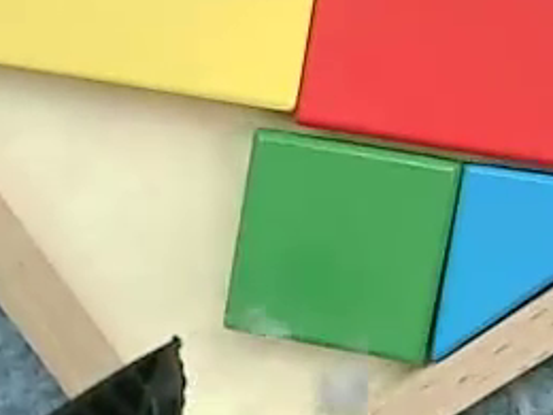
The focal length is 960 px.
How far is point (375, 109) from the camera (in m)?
0.159
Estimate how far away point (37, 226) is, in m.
0.176
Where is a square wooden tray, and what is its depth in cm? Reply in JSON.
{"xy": [88, 198], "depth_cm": 17.5}
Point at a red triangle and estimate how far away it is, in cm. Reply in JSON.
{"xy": [456, 35], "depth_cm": 15.5}
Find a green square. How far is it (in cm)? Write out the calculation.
Location: (343, 237)
Endpoints: (240, 225), (443, 263)
Span in the image = √((443 − 240)² + (263 − 225)²) = 207 px
Physical span ≈ 3.5 cm
Distance = focal length × physical span ÷ span in the image = 960 × 3.5 ÷ 207 = 16.2 cm
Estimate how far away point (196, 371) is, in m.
0.178
